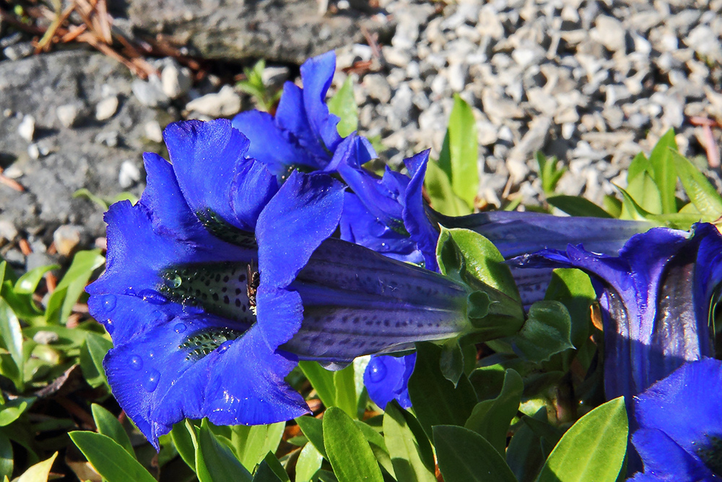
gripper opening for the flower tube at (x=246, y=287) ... 3 centimeters.
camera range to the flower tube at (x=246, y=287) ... 13 centimeters.
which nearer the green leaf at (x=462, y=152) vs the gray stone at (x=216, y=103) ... The green leaf.
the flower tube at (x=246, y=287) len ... 5 centimeters.
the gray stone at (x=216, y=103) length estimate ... 1 centimeter.
